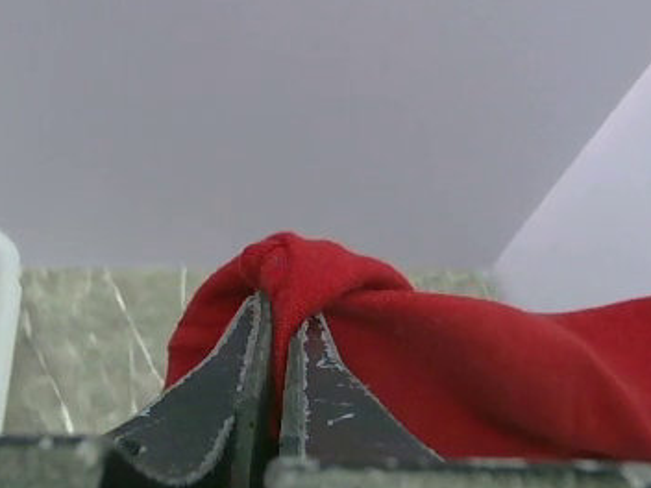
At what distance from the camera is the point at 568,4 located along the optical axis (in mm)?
780

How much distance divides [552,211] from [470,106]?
0.271 meters

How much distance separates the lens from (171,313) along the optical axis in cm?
77.4

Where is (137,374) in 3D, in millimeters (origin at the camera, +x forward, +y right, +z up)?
(700, -181, -126)

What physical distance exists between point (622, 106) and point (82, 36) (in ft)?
2.243

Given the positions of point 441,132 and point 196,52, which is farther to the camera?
point 441,132

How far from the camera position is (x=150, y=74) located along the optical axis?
640 millimetres

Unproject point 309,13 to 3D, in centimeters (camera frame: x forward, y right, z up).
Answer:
(66.0, -1.4, 21.1)

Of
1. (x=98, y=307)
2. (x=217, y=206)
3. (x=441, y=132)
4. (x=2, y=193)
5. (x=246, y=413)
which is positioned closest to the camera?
(x=246, y=413)

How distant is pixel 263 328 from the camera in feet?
0.417

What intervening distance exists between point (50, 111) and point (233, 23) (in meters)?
0.178

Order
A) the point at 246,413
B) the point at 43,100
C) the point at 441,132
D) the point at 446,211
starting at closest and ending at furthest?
1. the point at 246,413
2. the point at 43,100
3. the point at 441,132
4. the point at 446,211

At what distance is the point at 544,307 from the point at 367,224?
1.007 feet

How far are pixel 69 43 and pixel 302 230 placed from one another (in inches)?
14.70

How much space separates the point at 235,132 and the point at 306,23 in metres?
0.132

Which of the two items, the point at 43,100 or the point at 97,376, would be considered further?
the point at 97,376

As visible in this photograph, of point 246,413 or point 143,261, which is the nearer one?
point 246,413

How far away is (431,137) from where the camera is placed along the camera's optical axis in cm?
85.0

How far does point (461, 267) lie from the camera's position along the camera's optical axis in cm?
108.4

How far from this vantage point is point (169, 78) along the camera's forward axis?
25.59 inches

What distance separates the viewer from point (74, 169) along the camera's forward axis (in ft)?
2.232

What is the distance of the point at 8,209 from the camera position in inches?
26.93

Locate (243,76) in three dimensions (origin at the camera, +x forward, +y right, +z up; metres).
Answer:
(0.681, -0.078, 0.158)
